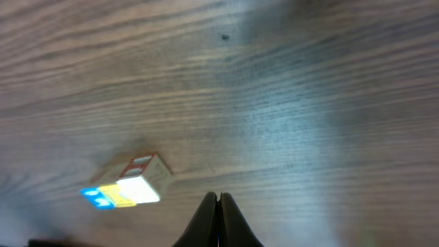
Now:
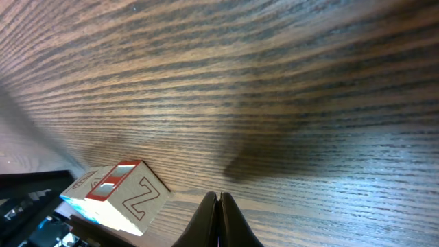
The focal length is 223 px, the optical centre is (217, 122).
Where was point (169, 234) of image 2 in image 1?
[161, 216]
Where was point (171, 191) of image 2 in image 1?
[174, 174]
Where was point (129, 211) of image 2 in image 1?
[152, 184]
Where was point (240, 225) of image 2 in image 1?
on the gripper
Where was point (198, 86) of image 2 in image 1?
[205, 106]
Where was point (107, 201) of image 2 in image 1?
[140, 176]
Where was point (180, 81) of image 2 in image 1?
[195, 104]
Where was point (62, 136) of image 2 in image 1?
[78, 144]
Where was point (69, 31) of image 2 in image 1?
[129, 77]
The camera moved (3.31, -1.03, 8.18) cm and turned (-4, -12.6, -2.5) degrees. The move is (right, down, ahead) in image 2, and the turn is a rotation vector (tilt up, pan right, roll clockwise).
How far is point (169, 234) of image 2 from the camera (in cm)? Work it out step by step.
Match in image 1: (161, 216)
Lens distortion: small
Corrected for the turn = (161, 216) rotated by (4, 12.6, 2.5) degrees = (208, 194)
Disparity in y = 194 − 234 = -40 px
Pixels from centre = 194 − 122 = 72 px
Depth = (focal length × move down − pixels from centre × move ahead) ÷ disparity = (223 × (-1.03) − 72 × 8.18) ÷ (-40) = (-229.69 − 588.96) ÷ (-40) = -818.65 ÷ (-40) = 20.5 cm
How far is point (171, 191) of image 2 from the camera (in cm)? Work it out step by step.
Match in image 1: (174, 174)
Lens distortion: small
Corrected for the turn = (174, 174) rotated by (4, 12.6, 2.5) degrees = (222, 156)
Disparity in x = 222 − 171 = 51 px
Pixels from centre = 222 − 217 = 5 px
Depth = (focal length × move right − pixels from centre × move ahead) ÷ disparity = (223 × 3.31 − 5 × 8.18) ÷ 51 = (738.13 − 40.9) ÷ 51 = 697.23 ÷ 51 = 13.7 cm
